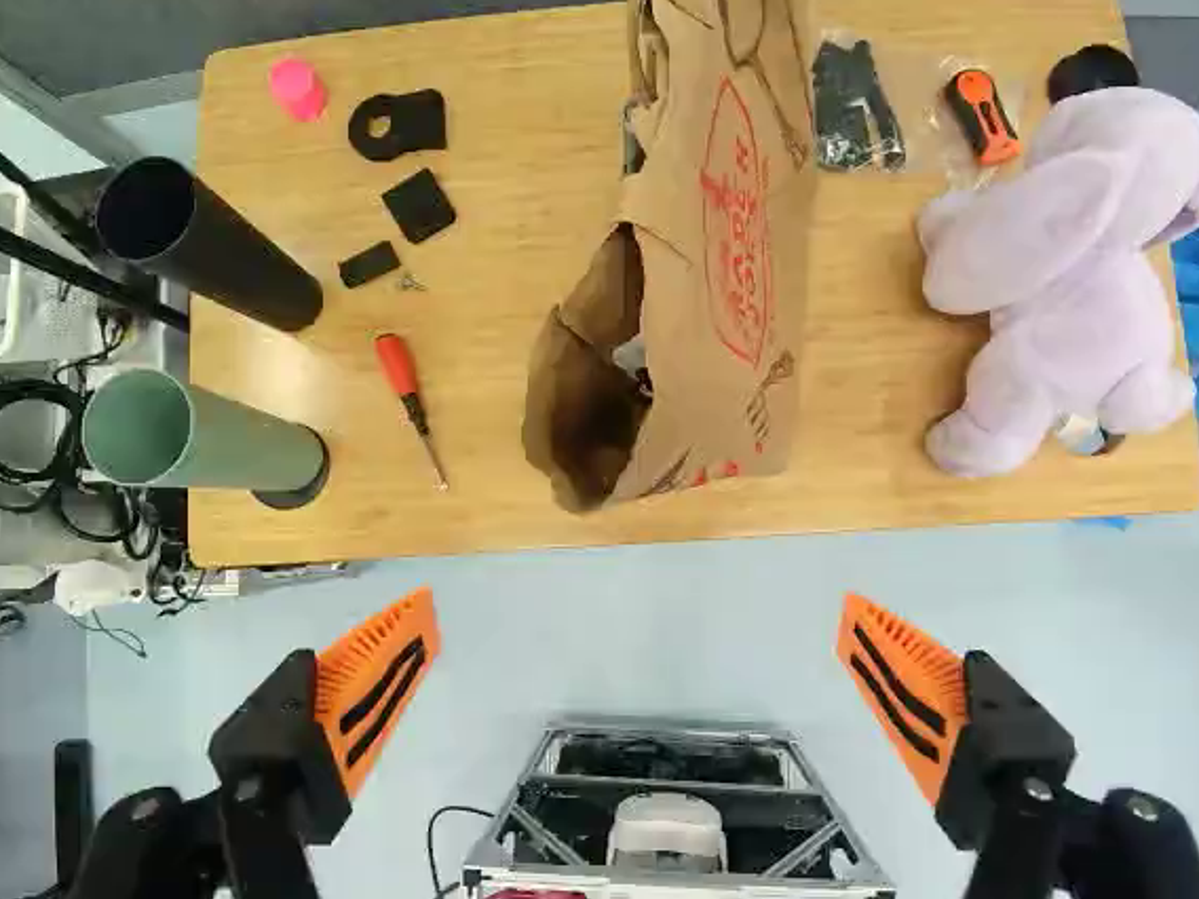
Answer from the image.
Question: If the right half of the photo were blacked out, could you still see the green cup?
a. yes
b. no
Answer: a. yes

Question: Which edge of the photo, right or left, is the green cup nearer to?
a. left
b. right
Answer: a. left

